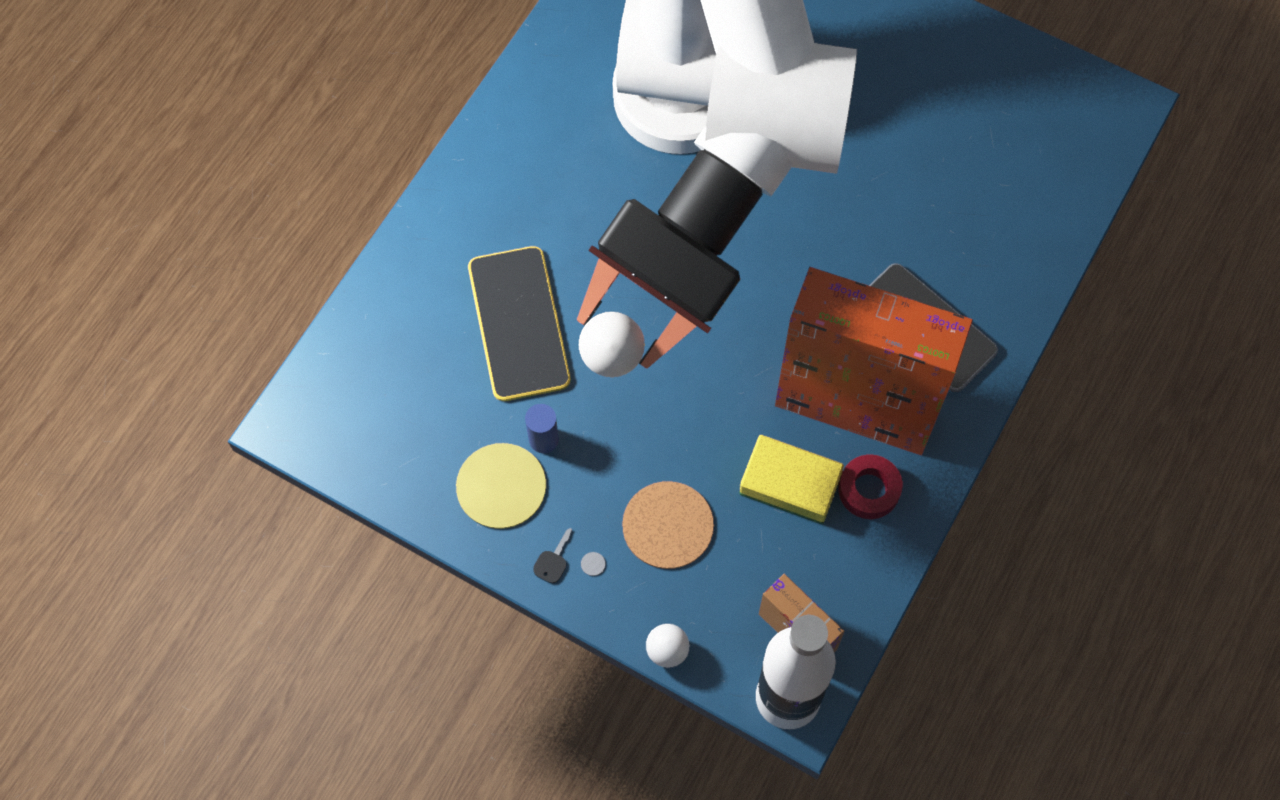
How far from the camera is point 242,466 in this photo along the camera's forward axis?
7.718 feet

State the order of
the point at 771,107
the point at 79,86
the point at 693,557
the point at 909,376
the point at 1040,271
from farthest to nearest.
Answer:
the point at 79,86, the point at 1040,271, the point at 693,557, the point at 909,376, the point at 771,107

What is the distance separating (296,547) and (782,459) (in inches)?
34.41

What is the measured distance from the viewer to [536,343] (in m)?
1.75

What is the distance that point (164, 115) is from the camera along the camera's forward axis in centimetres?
256.0

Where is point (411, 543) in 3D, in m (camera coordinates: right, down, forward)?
(-0.219, 0.137, 1.680)

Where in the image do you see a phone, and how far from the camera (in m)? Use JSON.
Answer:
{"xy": [519, 324], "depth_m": 1.757}

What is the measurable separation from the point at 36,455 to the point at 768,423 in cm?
113.5

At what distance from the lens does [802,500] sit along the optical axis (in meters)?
1.66

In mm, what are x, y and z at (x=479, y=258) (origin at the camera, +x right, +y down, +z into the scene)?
(-163, -144, 1785)

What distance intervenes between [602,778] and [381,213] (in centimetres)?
86.1

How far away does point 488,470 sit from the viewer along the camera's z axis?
170.2cm

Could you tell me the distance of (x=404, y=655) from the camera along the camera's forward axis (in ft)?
7.39

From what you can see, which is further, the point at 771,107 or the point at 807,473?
the point at 807,473

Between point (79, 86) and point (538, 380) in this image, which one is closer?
point (538, 380)

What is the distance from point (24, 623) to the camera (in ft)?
7.45

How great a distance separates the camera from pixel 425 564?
229.9 cm

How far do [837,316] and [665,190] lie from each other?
35.0 centimetres
